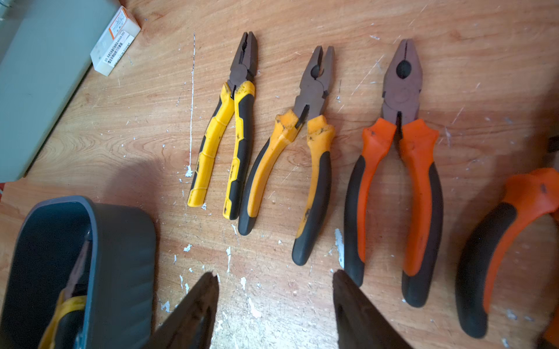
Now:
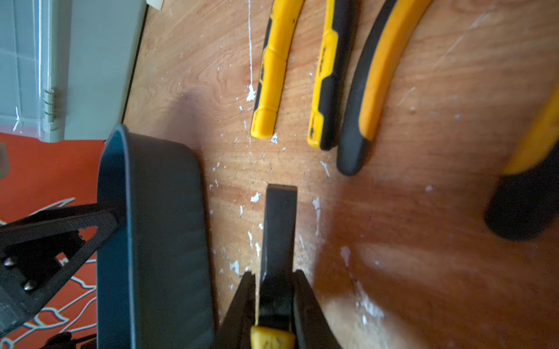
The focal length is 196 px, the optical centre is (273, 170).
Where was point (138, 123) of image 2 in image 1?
[60, 168]
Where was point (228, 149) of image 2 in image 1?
[167, 209]
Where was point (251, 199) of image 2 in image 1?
[184, 249]
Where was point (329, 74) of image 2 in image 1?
[235, 179]
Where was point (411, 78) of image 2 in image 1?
[273, 186]
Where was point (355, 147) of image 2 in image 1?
[246, 221]
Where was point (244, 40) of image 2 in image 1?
[186, 133]
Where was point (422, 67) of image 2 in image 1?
[277, 182]
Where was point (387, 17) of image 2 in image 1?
[259, 162]
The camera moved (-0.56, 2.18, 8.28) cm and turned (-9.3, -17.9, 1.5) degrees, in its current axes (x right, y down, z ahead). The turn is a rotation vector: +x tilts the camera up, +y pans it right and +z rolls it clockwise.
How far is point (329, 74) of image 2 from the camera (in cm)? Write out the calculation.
Match in image 1: (235, 179)
Lens distortion: small, but non-square pixels can throw off triangulation
Estimated depth ≈ 9.5 cm
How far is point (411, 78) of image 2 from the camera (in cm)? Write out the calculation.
Match in image 1: (273, 186)
Lens distortion: small, but non-square pixels can throw off triangulation
Estimated depth ≈ 8.5 cm
